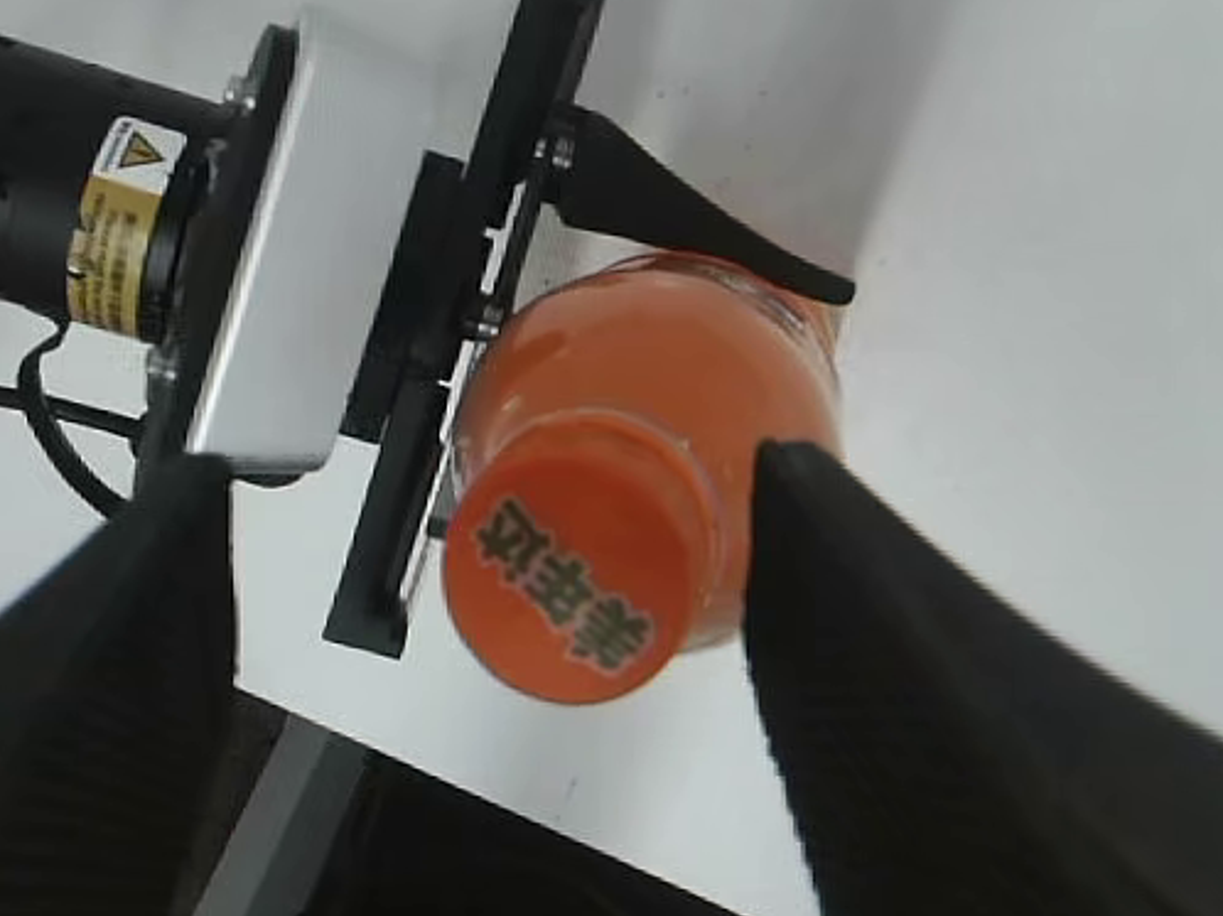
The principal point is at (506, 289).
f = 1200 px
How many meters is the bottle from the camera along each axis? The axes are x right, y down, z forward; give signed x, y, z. 0.016, 0.015, 0.159
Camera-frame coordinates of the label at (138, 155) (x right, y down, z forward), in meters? -0.077, -0.028, 0.254
